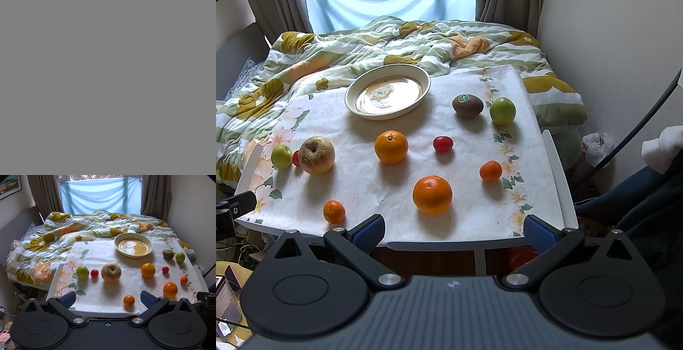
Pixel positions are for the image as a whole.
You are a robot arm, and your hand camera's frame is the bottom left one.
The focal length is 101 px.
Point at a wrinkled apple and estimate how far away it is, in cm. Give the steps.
Position in the image: (111, 272)
Endpoints: (101, 272), (121, 272)
Apparent size = 121 − 101 = 20 px
Actual size ≈ 6.8 cm
Distance = focal length × actual size ÷ apparent size = 101 × 6.8 ÷ 20 = 34.3 cm
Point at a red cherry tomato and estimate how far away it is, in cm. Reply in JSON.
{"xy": [94, 273], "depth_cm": 36.8}
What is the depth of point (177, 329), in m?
0.04
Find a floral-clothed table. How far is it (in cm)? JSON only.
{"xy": [105, 296], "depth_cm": 32.9}
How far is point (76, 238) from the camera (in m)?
0.84
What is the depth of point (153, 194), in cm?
104.2
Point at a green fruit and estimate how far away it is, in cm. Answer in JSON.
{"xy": [180, 257], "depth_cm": 39.0}
